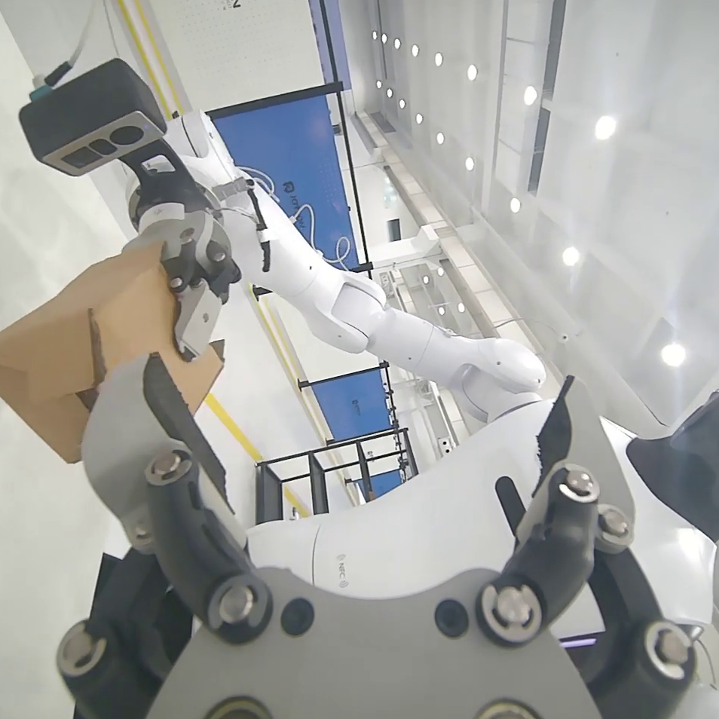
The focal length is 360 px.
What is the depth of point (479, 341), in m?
0.58
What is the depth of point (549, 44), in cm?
404.4
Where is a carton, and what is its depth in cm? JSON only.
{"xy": [55, 350], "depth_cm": 16.4}
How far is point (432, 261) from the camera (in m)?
6.79
